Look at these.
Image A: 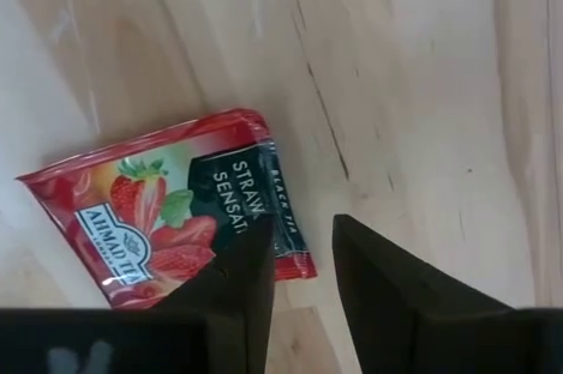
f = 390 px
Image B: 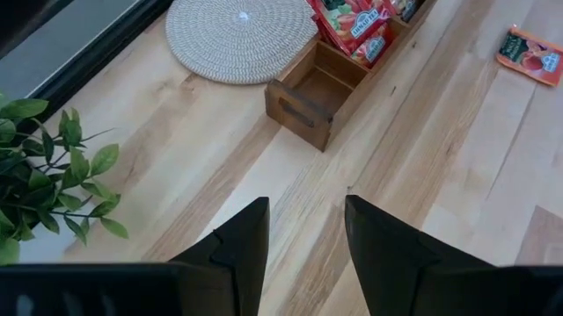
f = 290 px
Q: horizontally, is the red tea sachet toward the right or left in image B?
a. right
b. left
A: a.
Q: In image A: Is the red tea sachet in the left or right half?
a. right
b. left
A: b.
